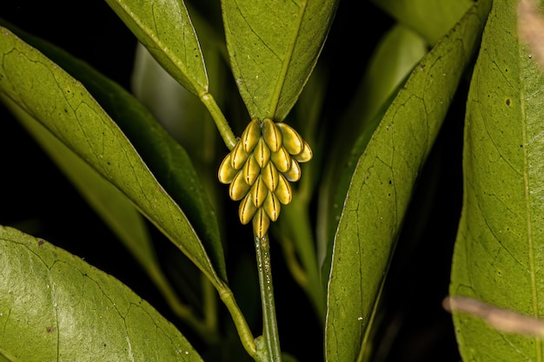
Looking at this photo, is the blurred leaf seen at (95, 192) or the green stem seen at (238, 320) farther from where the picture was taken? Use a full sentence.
Of the blurred leaf seen at (95, 192) and the green stem seen at (238, 320), the one sitting further away is the blurred leaf.

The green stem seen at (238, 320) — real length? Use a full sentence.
The maximum extent of the green stem seen at (238, 320) is roughly 0.011 meters.

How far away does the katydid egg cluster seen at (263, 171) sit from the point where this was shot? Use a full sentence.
From the viewpoint of this photo, the katydid egg cluster seen at (263, 171) is 0.142 meters away.

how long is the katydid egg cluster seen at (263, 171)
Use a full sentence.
Tip to tip, the katydid egg cluster seen at (263, 171) measures about 0.015 meters.

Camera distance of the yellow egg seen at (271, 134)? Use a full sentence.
From the viewpoint of this photo, the yellow egg seen at (271, 134) is 0.139 meters away.

